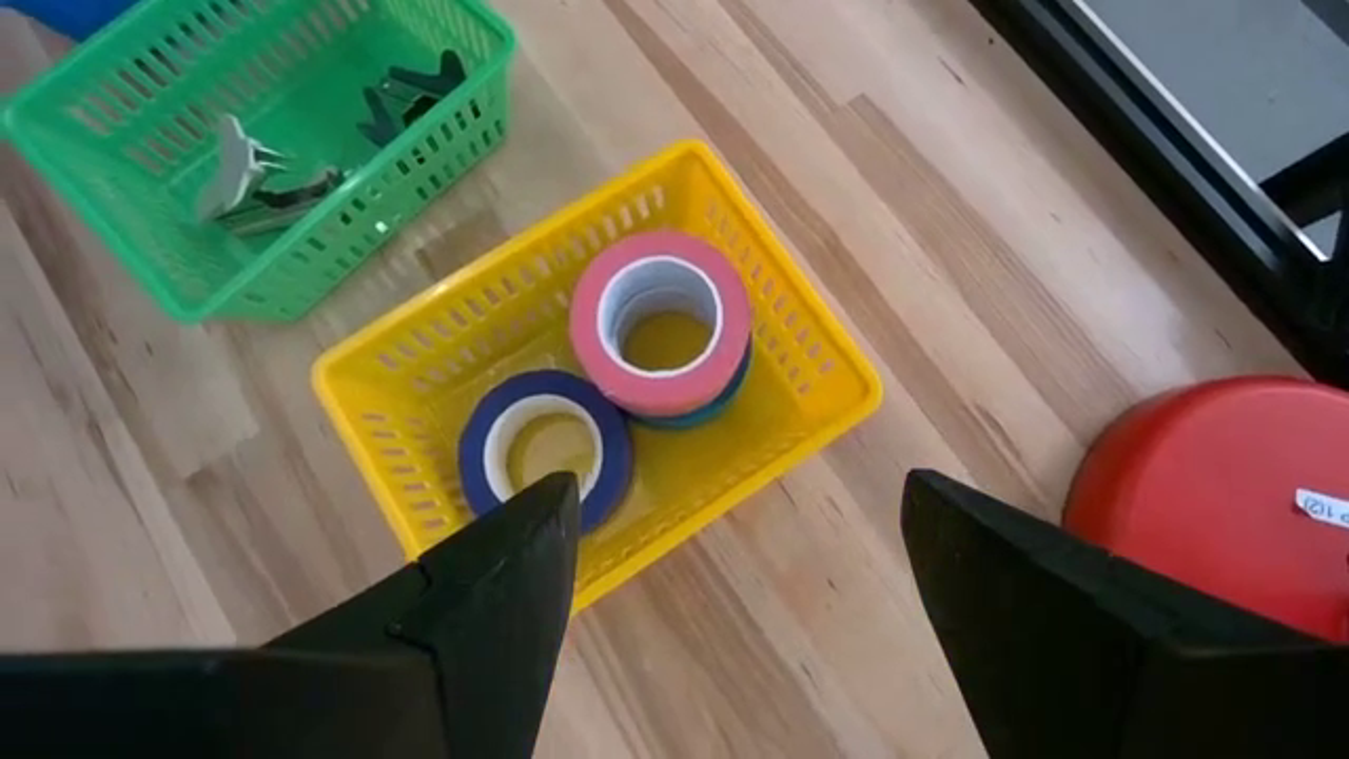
Input: When the green bin located at 268,62 is moved to the pink tape roll, does it go right or left in the photo?
Output: Right
Input: Is the pink tape roll found to the left or right of the yellow bin located at 405,376 in this wrist-cam image?
Output: Right
Input: Is the pink tape roll less broad than 30 millimeters?
Output: No
Input: Within the camera frame, is the pink tape roll situated up or down from the green bin located at 268,62?
Output: Down
